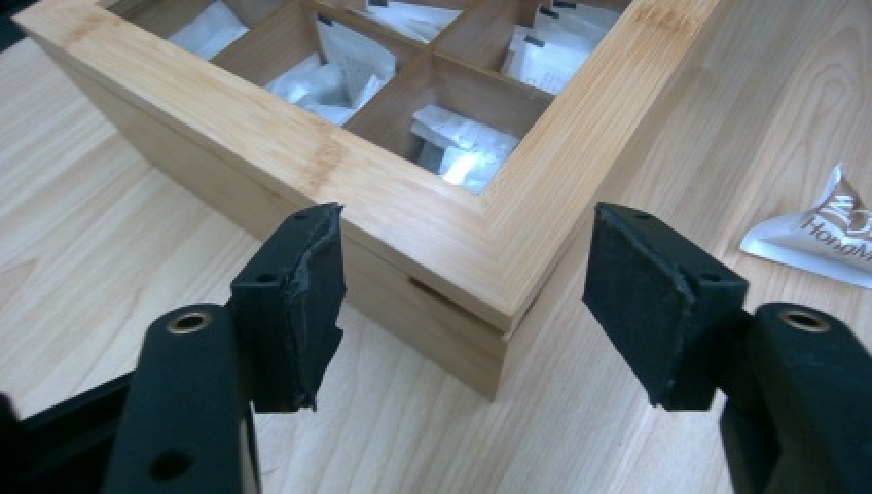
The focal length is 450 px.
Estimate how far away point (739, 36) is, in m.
0.27
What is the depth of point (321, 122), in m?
0.14
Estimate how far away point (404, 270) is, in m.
0.12
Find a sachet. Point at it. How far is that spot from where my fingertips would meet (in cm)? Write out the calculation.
Where the fingertips would meet: pixel (475, 255), depth: about 11.2 cm
Sachet: pixel (813, 221), depth: about 17.7 cm
Forward = object depth - fingertip depth = 17.7 - 11.2 = 6.5 cm
Right of the fingertips: about 14.2 cm
Down from the fingertips: about -1.2 cm
Straight-line distance = sqrt(forward^2 + right^2 + down^2) = sqrt(6.5^2 + 14.2^2 + (-1.2)^2) = 15.7 cm
